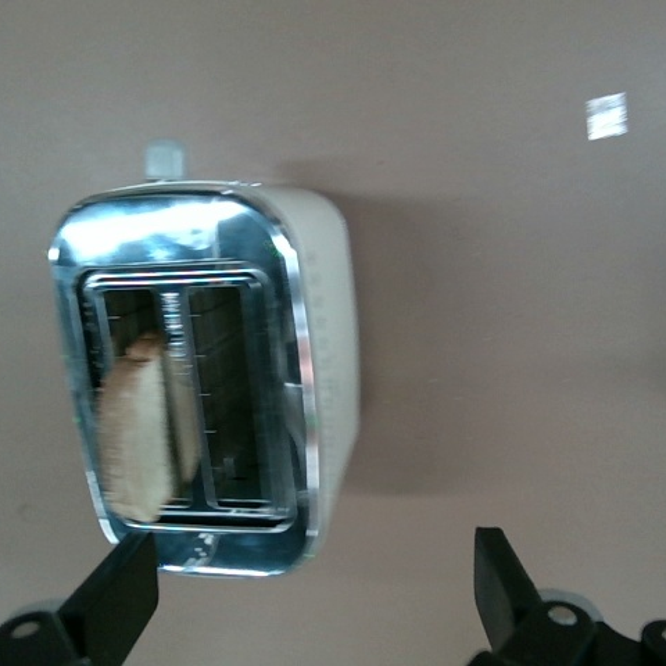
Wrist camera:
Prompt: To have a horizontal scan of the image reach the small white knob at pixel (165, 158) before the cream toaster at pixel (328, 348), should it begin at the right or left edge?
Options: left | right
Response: left

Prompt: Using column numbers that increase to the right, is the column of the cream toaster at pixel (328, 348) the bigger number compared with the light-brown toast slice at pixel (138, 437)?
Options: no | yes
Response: yes

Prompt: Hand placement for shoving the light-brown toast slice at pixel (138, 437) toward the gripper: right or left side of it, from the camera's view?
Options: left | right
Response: left

